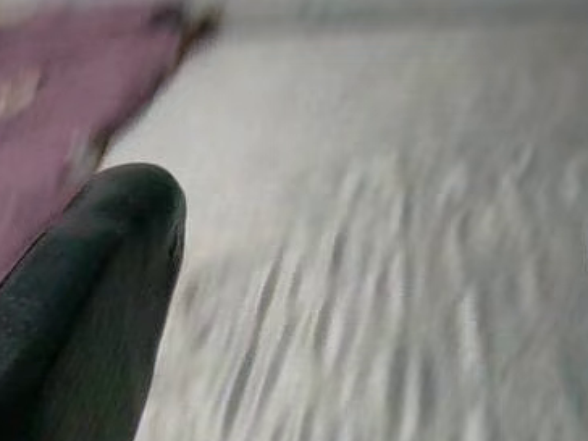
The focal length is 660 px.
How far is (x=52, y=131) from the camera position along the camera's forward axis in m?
1.080

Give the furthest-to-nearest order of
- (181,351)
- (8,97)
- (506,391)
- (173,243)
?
(8,97) → (181,351) → (506,391) → (173,243)

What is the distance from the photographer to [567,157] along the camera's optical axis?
2.766ft

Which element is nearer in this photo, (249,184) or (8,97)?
(249,184)

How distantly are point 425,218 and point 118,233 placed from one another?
0.722 m

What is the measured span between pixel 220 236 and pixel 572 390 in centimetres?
43.5

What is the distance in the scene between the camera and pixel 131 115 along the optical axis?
114.6 centimetres

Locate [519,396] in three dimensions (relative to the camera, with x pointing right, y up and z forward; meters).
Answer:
(0.187, -0.146, 0.548)

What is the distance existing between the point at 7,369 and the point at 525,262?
2.236 feet

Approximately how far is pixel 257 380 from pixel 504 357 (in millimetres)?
222

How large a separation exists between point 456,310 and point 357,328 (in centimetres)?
9.8

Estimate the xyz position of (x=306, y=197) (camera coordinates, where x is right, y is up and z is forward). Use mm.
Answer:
(16, 30, 858)

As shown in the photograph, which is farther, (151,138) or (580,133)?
(151,138)

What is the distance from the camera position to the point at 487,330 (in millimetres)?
616

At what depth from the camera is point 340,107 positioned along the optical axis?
107.6 cm

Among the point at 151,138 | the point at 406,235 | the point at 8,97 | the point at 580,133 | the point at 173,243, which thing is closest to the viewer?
the point at 173,243

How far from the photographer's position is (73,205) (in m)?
0.088

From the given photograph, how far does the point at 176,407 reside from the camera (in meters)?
0.602

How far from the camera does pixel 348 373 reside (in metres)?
0.601

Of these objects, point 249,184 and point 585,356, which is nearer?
point 585,356

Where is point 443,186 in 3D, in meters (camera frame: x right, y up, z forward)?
(0.191, 0.044, 0.832)

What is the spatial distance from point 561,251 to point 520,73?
495 millimetres

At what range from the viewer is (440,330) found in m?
0.626
